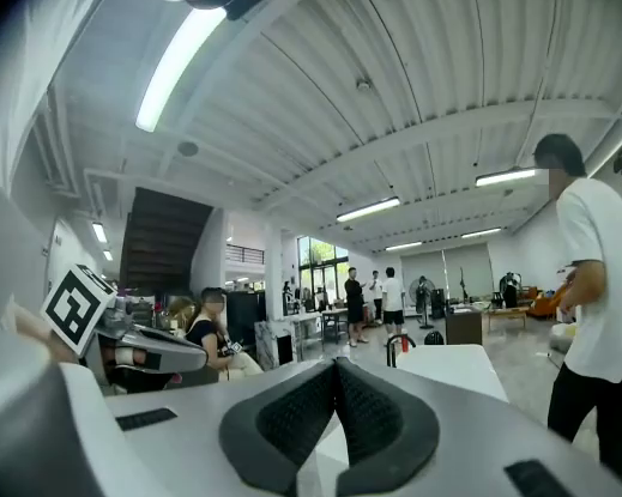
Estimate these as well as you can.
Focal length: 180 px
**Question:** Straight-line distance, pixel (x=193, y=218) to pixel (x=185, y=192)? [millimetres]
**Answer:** ~848 millimetres

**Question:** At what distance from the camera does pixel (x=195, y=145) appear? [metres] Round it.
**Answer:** I'd estimate 1.50 metres.

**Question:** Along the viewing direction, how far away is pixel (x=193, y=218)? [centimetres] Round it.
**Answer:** About 300 centimetres.

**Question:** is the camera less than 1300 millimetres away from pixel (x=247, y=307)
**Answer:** No

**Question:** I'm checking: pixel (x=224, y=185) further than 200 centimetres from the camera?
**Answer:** Yes

